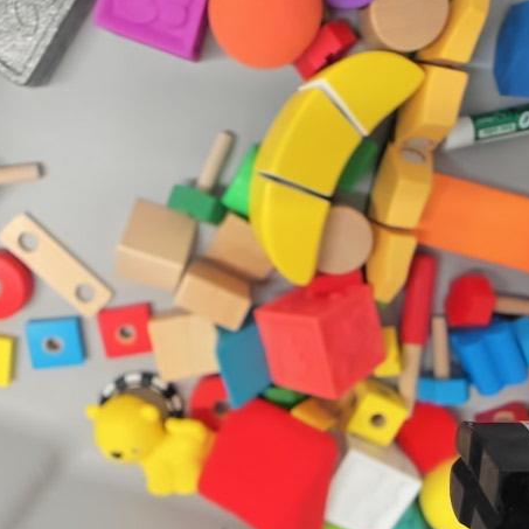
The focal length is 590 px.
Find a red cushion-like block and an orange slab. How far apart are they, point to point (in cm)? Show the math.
Red cushion-like block: pixel (266, 473), depth ≈ 36.9 cm
Orange slab: pixel (474, 220), depth ≈ 38.4 cm
Gap in the image plane ≈ 20.9 cm
Depth gap = 38.4 − 36.9 = 1.5 cm
Total distance = √(gap in the image plane² + depth gap²) = √(20.9² + 1.5²) = 21.0 cm
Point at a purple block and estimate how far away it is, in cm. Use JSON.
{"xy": [165, 23], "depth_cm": 32.0}
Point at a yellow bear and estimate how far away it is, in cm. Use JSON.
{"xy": [171, 450], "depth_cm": 40.9}
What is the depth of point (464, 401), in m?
0.41
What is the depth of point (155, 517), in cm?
44.4
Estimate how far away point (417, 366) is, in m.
0.42
